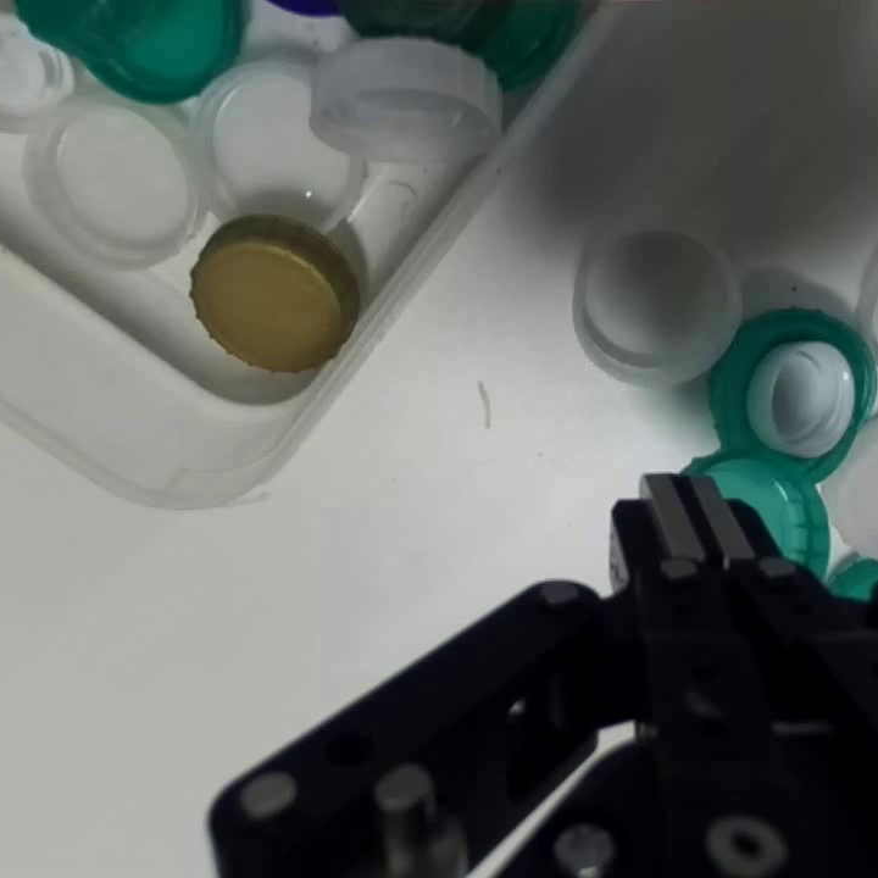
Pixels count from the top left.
**Question:** How wide should I open the fingers to get around the gold cap? Tell me briefly.
**Answer:** It measures about 1.5 in.

**Question:** Compute the depth of the gold cap in camera coordinates. Tell me briefly.
**Answer:** Depth: 7.7 in.

